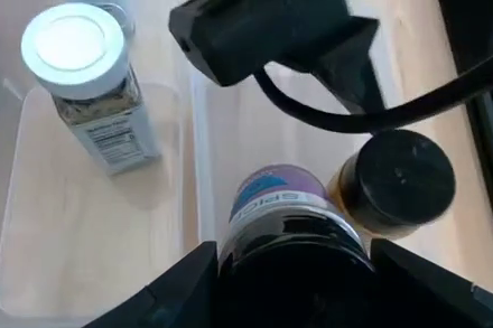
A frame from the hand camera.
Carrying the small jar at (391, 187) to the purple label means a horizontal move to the left in the frame.
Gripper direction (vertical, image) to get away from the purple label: down.
